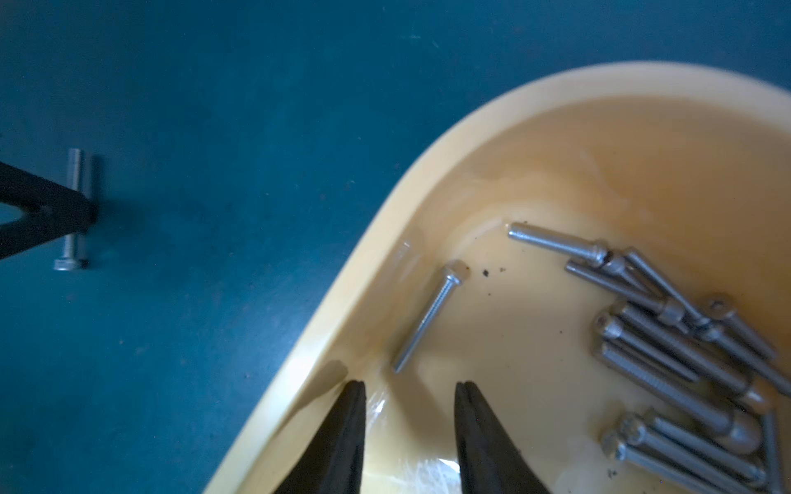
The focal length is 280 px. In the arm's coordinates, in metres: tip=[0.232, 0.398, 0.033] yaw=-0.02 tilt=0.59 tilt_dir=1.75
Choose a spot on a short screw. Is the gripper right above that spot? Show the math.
Short screw: at (619, 451)
Spot straight below the gripper: (404, 382)
Gap right in the image ≈ 0.077 m
Gap up in the image ≈ -0.017 m
Image right, in the arm's axes = (cos(yaw), sin(yaw)) = (cos(-0.02), sin(-0.02)) = (1.000, -0.020)
Image up, in the arm's axes = (-sin(yaw), cos(yaw)) = (0.020, 1.000)
Move = gap right × image right + gap up × image up = 0.077 × (1.000, -0.020) + (-0.017) × (0.020, 1.000) = (0.077, -0.019) m
New position = tip + move = (0.232, 0.398) + (0.077, -0.019) = (0.309, 0.379) m
Length of the move = √(0.077² + (-0.019)²) = 0.079 m
Lined up (within 0.02 m)? 0.079 ≥ 0.02, so no
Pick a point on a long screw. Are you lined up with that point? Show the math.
Long screw: at (682, 433)
Spot straight below the gripper: (404, 382)
Gap right in the image ≈ 0.097 m
Gap up in the image ≈ -0.010 m
Image right, in the arm's axes = (cos(yaw), sin(yaw)) = (cos(-0.02), sin(-0.02)) = (1.000, -0.020)
Image up, in the arm's axes = (-sin(yaw), cos(yaw)) = (0.020, 1.000)
Move = gap right × image right + gap up × image up = 0.097 × (1.000, -0.020) + (-0.010) × (0.020, 1.000) = (0.097, -0.012) m
New position = tip + move = (0.232, 0.398) + (0.097, -0.012) = (0.329, 0.386) m
Length of the move = √(0.097² + (-0.012)²) = 0.098 m
Lined up (within 0.02 m)? 0.098 ≥ 0.02, so no
